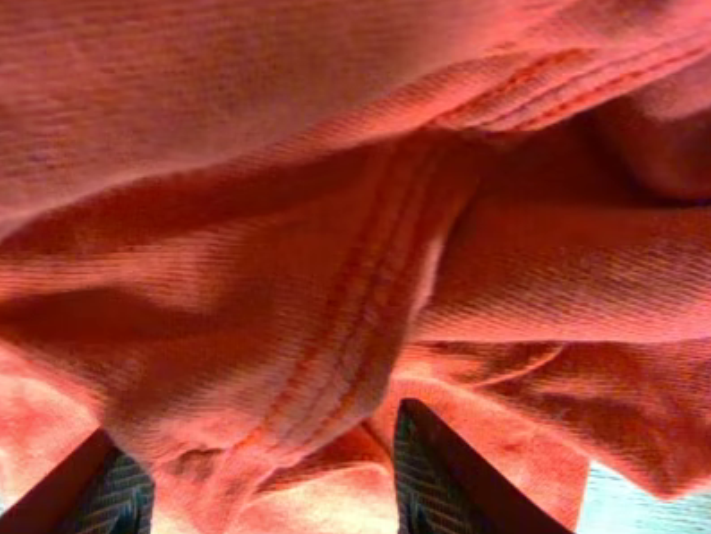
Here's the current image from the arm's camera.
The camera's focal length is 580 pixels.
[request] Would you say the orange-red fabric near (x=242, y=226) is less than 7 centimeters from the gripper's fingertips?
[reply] Yes
